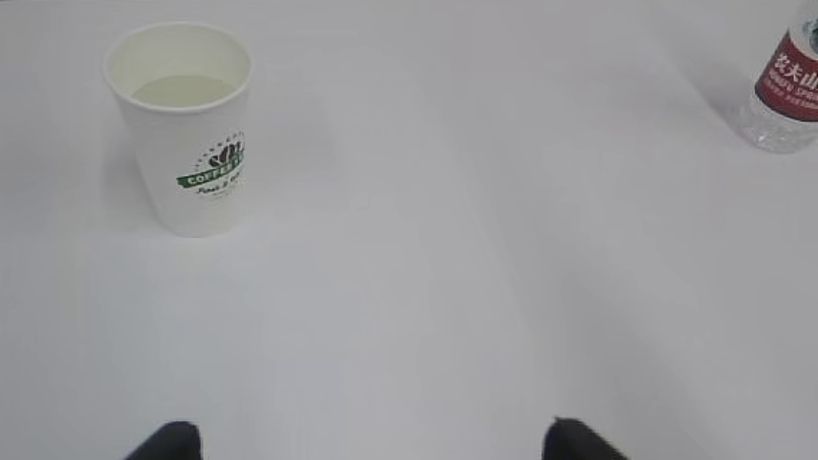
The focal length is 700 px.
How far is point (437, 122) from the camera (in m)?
0.588
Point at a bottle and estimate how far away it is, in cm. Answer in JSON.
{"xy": [778, 118], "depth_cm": 57.9}
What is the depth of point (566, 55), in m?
0.670
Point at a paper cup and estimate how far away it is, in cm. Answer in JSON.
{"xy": [189, 146], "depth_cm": 41.2}
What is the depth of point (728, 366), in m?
0.453
